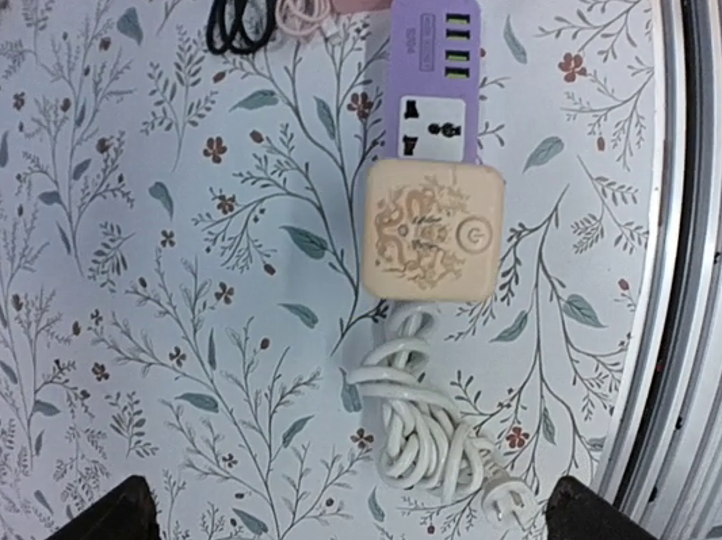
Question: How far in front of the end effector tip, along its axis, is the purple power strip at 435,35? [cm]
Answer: Still 19.0 cm.

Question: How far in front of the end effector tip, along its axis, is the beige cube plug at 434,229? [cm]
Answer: Still 10.6 cm.

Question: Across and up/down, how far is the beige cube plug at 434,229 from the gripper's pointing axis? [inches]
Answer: Move 1.3 in right and 1.1 in up.

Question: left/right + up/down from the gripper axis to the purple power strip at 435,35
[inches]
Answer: It's 1.7 in right and 4.2 in up.

